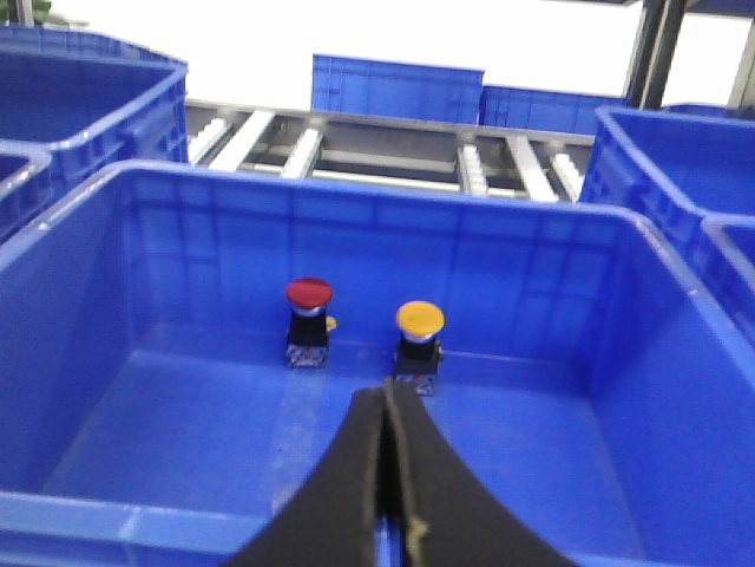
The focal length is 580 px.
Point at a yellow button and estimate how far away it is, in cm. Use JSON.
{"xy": [418, 318], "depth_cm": 44.7}
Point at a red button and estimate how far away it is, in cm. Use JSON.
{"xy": [304, 292], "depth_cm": 46.6}
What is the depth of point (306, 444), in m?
0.43
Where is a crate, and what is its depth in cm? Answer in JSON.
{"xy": [349, 85], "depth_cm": 126.5}
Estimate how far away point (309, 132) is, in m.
1.09
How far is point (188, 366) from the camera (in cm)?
49.0
